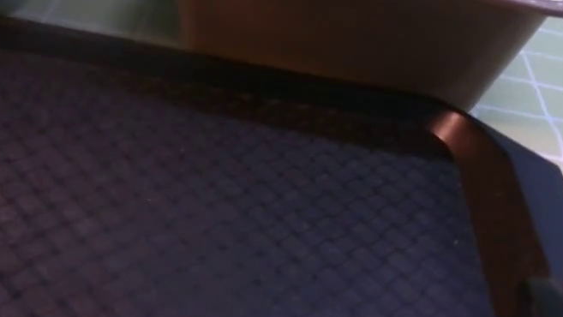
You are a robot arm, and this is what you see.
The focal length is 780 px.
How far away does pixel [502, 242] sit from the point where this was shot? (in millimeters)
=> About 331 mm.
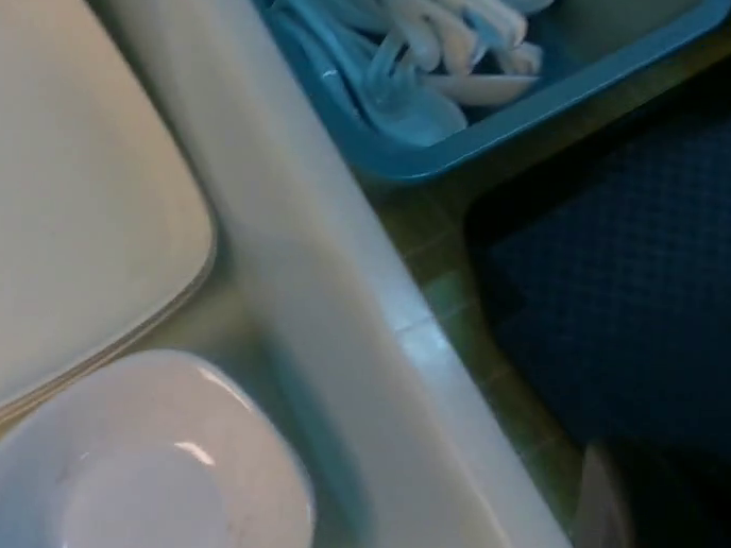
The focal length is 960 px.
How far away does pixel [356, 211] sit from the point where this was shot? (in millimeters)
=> About 365 mm.
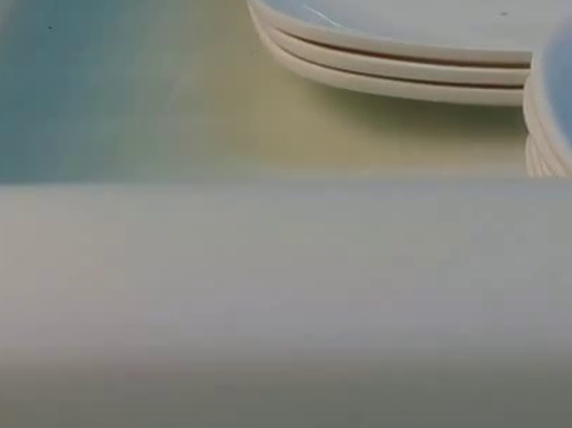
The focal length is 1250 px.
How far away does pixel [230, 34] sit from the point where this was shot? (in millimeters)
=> About 467 mm.
